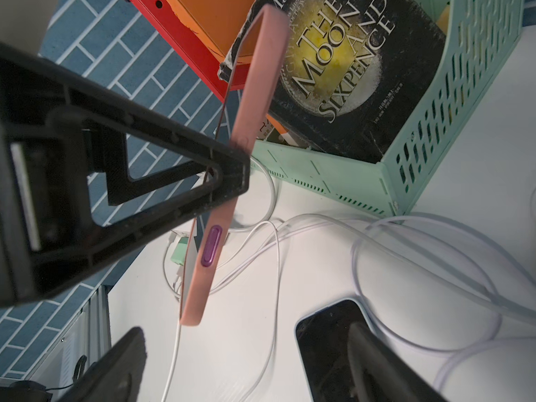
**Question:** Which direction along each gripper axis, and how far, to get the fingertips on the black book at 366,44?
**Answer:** right by 4.6 inches; up by 4.3 inches; forward by 7.6 inches

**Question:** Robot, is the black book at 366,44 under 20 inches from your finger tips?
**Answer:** yes

